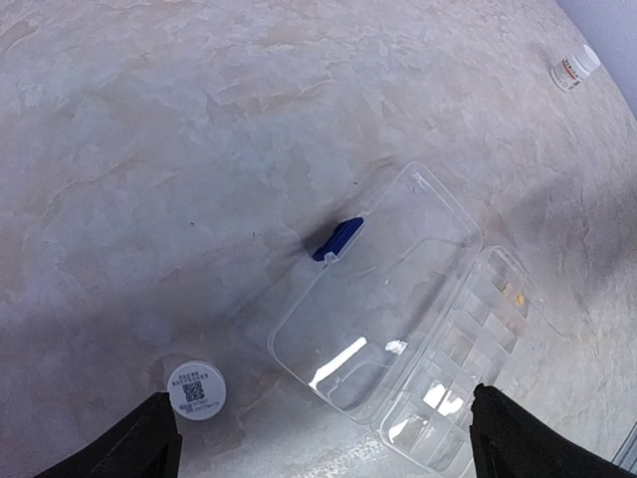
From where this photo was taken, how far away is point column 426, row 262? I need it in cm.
19.2

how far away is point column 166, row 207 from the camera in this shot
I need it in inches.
6.3

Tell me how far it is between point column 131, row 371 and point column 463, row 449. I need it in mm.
181

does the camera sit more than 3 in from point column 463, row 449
yes

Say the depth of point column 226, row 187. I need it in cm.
17.2

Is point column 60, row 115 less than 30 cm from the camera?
yes

